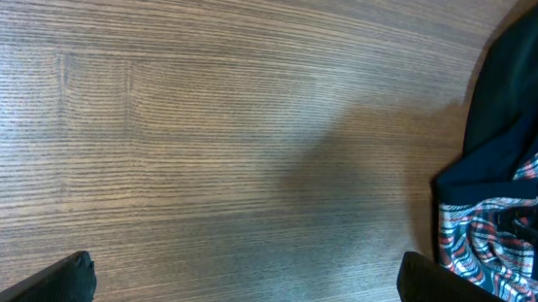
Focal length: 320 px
Please report the distance between the fingertips and the plaid. Answer: roughly 0.325 meters
